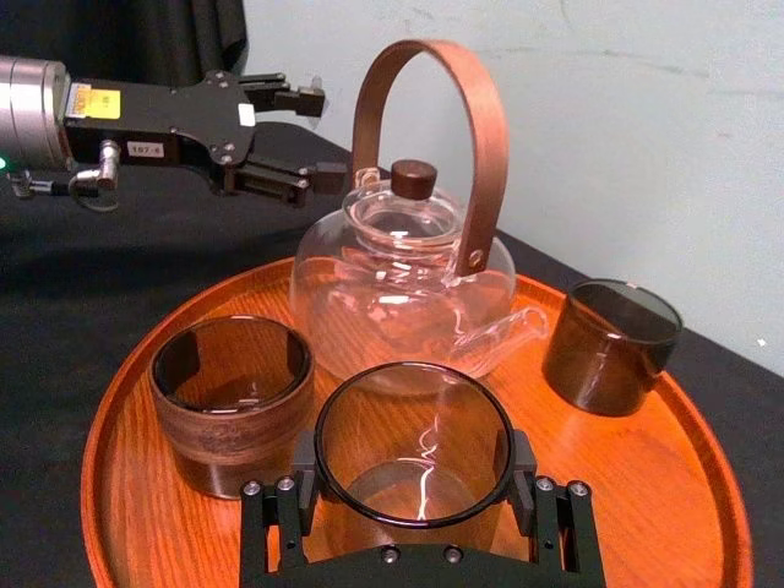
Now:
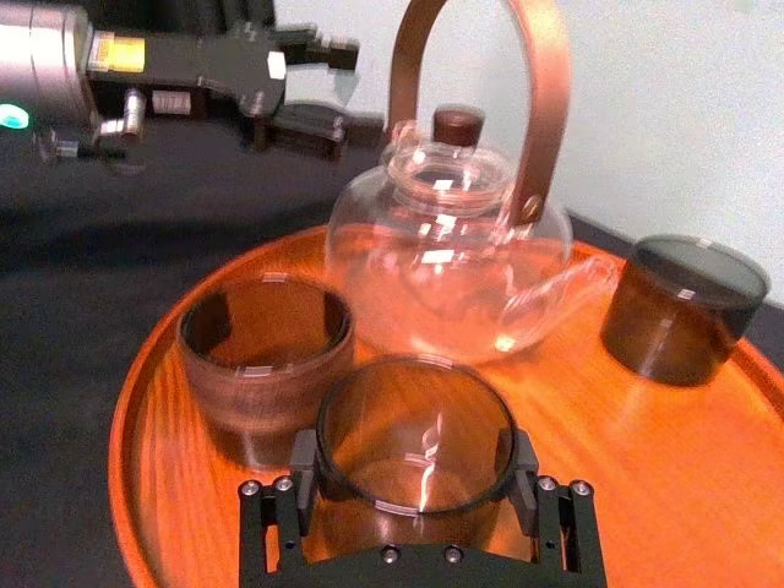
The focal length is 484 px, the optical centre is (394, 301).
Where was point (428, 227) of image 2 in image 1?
[385, 272]
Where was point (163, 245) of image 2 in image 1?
[133, 274]
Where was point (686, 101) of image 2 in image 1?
[625, 149]
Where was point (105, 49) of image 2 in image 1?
[82, 100]
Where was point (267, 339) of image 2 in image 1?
[234, 373]
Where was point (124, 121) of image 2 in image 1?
[100, 168]
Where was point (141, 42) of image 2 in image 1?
[117, 92]
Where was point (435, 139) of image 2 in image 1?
[393, 189]
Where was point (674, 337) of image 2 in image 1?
[606, 370]
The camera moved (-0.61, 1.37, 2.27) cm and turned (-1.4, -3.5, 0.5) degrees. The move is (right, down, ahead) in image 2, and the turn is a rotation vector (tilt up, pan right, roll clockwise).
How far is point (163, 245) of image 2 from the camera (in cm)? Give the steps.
Match in image 1: (133, 274)
Lens distortion: small
With the camera's turn undone = (133, 274) rotated by (1.4, 3.5, -0.5) degrees = (169, 265)
Disparity in y = 265 - 245 = 20 px
Pixels from centre = 265 - 301 = -36 px
Depth = (focal length × move down - pixels from centre × move ahead) / disparity = (484 × 1.37 - (-36) × 2.27) / 20 = (663.08 - (-81.72)) / 20 = 744.8 / 20 = 37.2 cm
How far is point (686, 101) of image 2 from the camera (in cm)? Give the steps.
Match in image 1: (625, 149)
Lens distortion: small
With the camera's turn undone = (625, 149) rotated by (1.4, 3.5, -0.5) degrees = (663, 129)
Disparity in y = 129 - 101 = 28 px
Pixels from centre = 129 - 301 = -172 px
Depth = (focal length × move down - pixels from centre × move ahead) / disparity = (484 × 1.37 - (-172) × 2.27) / 28 = (663.08 - (-390.44)) / 28 = 1053.52 / 28 = 37.6 cm
